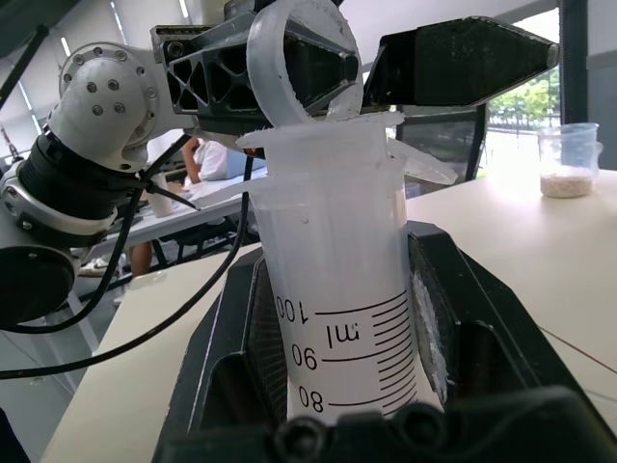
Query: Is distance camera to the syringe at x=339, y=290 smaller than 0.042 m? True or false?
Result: False.
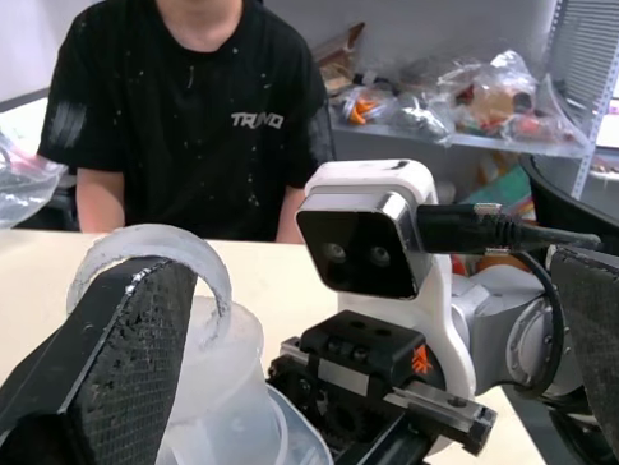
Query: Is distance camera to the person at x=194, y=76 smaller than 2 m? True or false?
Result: True.
